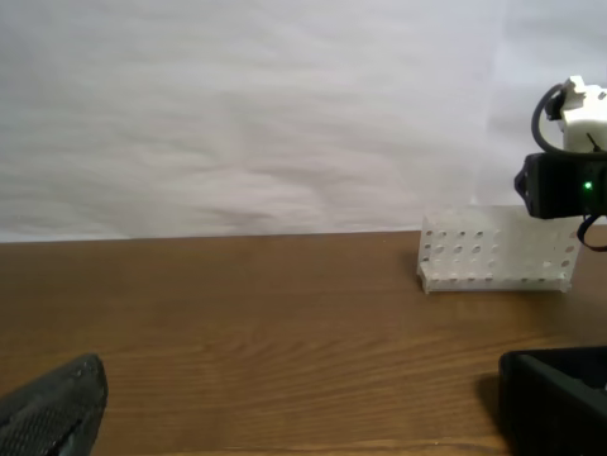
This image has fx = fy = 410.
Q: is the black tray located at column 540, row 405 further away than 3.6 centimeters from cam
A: yes
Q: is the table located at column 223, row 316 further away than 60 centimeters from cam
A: no
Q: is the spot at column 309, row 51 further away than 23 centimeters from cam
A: yes
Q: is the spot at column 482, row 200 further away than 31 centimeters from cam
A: yes
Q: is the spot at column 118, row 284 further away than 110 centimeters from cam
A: no
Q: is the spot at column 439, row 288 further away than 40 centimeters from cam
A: yes
